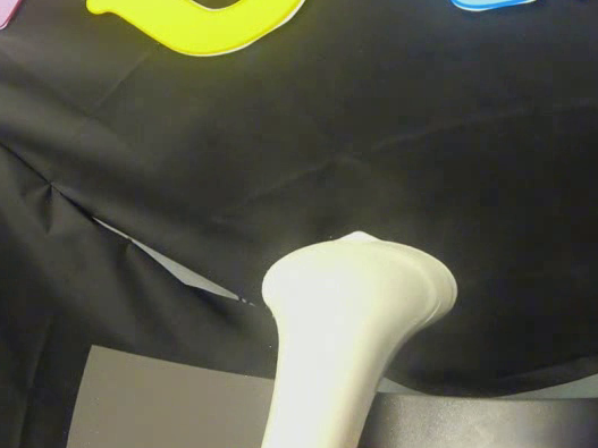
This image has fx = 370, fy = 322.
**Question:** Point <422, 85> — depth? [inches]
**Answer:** 18.5 in

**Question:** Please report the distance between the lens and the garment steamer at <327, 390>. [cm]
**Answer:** 11.7 cm

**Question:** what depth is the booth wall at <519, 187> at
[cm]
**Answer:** 47.7 cm

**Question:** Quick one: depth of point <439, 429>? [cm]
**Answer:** 12.6 cm

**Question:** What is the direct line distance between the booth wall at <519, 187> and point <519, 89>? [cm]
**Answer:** 16.8 cm

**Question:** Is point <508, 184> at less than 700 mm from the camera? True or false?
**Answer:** true

